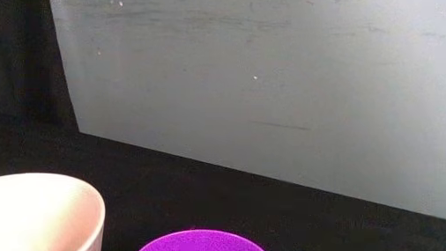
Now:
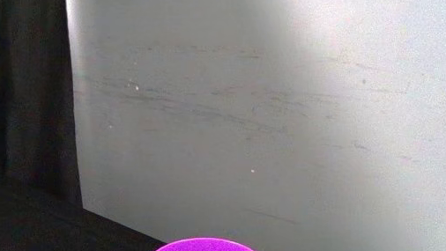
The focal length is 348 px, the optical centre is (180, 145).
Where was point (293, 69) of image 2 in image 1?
out of view
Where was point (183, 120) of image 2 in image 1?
[175, 31]
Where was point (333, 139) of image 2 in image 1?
[344, 26]
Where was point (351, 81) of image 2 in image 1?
out of view
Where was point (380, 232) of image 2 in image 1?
[400, 126]
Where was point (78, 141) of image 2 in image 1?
[68, 75]
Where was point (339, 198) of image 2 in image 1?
[354, 94]
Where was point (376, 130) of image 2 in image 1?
[395, 6]
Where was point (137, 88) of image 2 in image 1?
[121, 4]
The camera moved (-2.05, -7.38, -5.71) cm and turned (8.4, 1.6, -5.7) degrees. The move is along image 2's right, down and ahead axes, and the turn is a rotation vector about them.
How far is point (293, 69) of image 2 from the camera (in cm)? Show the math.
Match in image 1: out of view, so can't triangulate
Depth ≈ 67.1 cm
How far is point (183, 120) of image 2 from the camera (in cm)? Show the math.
Match in image 1: (175, 31)
Lens distortion: small
Corrected for the turn = (175, 31) rotated by (-8.4, -1.6, 5.7) degrees = (174, 85)
Parallax in y = 85 - 120 = -35 px
Pixels from centre = 85 - 145 = -60 px
Depth = (focal length · move down - pixels from centre · move ahead) / parallax = (348 · (-7.38) - (-60) · (-5.71)) / (-35) = (-2568.24 - 342.6) / (-35) = -2910.84 / (-35) = 83.2 cm
